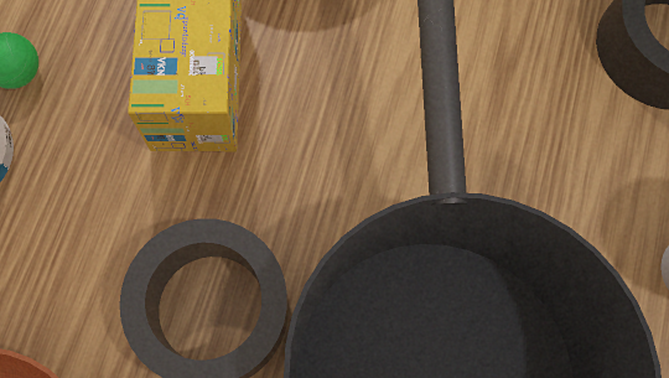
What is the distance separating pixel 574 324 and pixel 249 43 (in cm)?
31.4

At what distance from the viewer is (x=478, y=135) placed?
0.553 metres

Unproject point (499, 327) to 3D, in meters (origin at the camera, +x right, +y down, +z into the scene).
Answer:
(0.114, 0.096, 0.508)

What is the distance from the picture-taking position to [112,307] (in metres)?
0.502

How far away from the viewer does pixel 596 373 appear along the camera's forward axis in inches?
18.30

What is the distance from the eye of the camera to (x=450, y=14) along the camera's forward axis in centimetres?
43.1

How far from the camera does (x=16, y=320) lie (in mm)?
497

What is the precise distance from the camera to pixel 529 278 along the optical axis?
504 millimetres

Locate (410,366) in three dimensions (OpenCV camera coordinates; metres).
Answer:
(0.052, 0.121, 0.497)

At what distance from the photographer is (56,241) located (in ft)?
1.688

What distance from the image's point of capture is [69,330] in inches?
19.55

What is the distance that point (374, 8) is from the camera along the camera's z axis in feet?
1.906

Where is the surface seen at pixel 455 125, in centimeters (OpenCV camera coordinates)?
(7.0, -3.7, 42.3)
